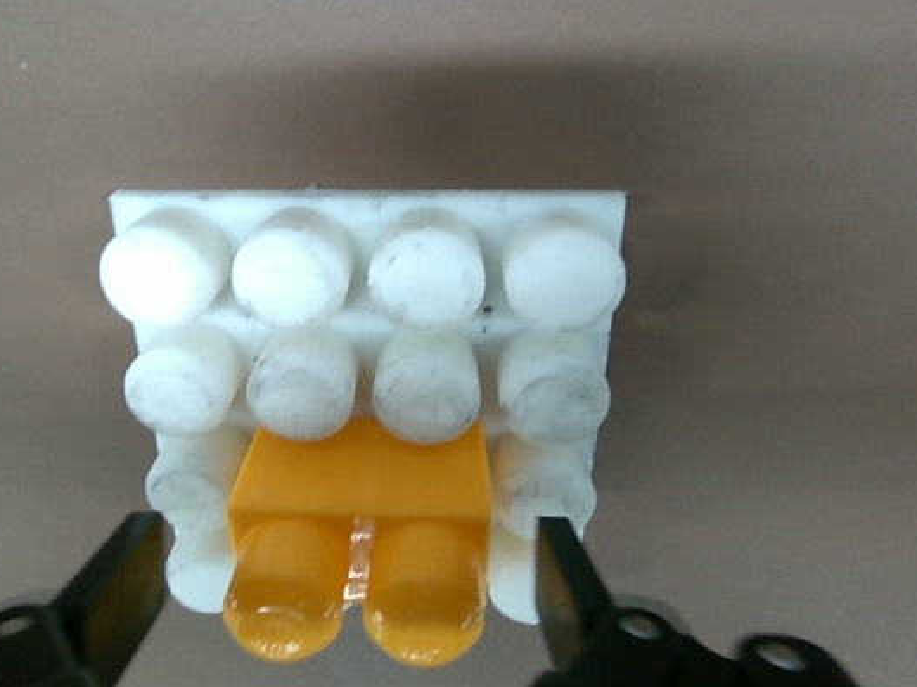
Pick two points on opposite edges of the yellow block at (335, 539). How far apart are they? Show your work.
True size ~ 5.9 cm
Endpoints: (233, 535), (487, 545)
Size in the image = sqrt((487 - 233)**2 + (545 - 535)**2) = 254 px
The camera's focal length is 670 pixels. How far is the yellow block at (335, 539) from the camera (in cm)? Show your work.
Depth = focal length * true size / size in the image = 670 * 5.9 / 254 = 15.6 cm
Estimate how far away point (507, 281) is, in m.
0.16
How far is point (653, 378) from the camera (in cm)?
18.8
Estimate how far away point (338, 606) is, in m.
0.14
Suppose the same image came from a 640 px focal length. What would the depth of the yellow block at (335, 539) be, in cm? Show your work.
Depth = focal length * true size / size in the image = 640 * 5.9 / 254 = 14.9 cm
